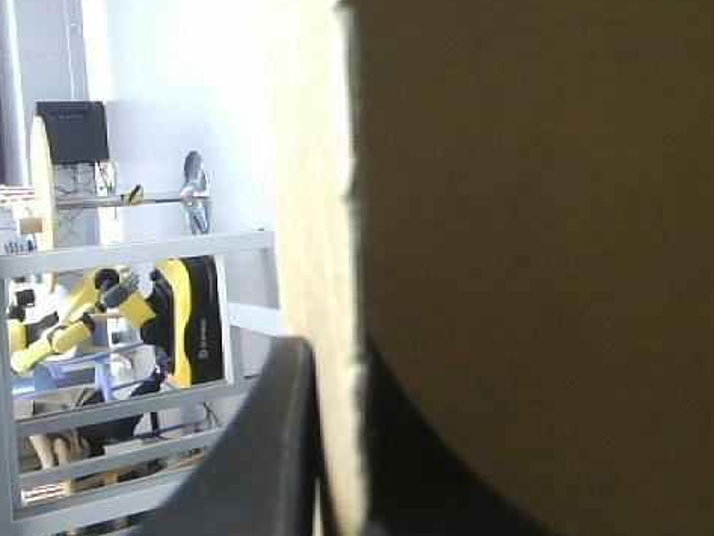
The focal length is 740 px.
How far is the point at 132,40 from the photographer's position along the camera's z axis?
3.821m

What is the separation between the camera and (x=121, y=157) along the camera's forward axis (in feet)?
13.817

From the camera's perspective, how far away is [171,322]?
10.165 feet

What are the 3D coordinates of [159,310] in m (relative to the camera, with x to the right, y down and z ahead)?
(-0.830, 0.177, 3.132)

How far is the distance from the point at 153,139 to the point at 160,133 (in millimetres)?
118

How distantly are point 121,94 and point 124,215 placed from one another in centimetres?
70.3

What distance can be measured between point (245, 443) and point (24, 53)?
4719 millimetres

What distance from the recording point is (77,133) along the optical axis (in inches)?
166.38

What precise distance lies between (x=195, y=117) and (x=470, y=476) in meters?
3.252

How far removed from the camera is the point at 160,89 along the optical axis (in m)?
3.526

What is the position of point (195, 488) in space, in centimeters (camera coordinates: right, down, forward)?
(-1.6, 2.2, 7.7)

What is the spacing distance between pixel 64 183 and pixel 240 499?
176.53 inches

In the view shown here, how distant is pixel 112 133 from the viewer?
4326 millimetres

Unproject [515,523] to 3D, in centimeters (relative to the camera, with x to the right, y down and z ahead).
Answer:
(1.4, 2.3, 7.2)

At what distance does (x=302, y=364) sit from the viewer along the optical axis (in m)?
0.106

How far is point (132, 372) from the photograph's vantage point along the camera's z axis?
11.902 feet

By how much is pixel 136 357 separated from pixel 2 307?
2130 millimetres

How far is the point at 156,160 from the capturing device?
369.4cm
